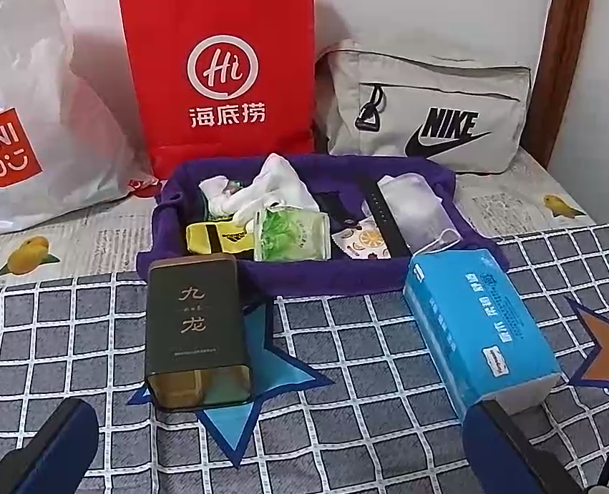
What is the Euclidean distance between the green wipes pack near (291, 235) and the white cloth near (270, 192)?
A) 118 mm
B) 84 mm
B) 84 mm

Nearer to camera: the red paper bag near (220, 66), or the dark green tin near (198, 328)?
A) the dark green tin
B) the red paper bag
A) the dark green tin

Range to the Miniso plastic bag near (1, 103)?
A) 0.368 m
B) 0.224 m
A) 0.368 m

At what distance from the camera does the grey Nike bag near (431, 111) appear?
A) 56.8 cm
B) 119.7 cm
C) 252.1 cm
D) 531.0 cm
A) 56.8 cm

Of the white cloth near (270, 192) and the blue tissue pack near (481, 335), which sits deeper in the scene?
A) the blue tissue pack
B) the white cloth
B) the white cloth

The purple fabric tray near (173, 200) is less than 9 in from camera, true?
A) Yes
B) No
B) No

